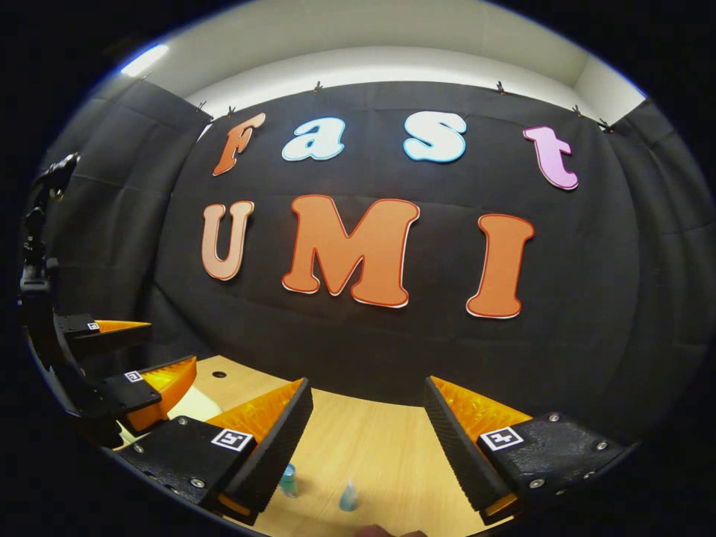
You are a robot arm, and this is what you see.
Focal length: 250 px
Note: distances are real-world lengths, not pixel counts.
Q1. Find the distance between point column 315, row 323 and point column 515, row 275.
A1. roughly 57.4cm

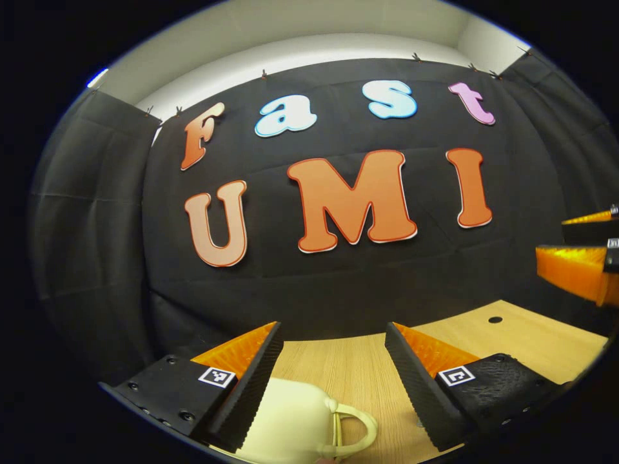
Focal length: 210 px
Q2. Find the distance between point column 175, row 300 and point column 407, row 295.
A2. roughly 104.9cm

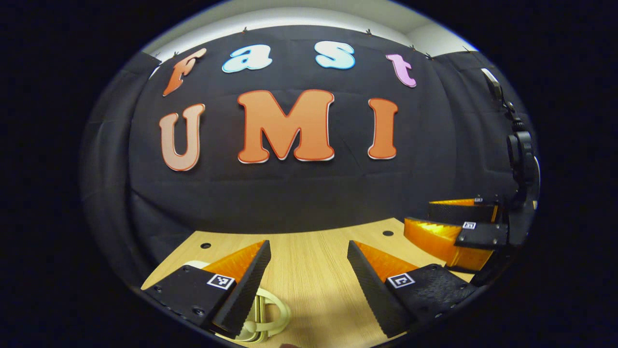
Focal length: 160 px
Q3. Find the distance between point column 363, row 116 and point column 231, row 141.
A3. roughly 54.9cm

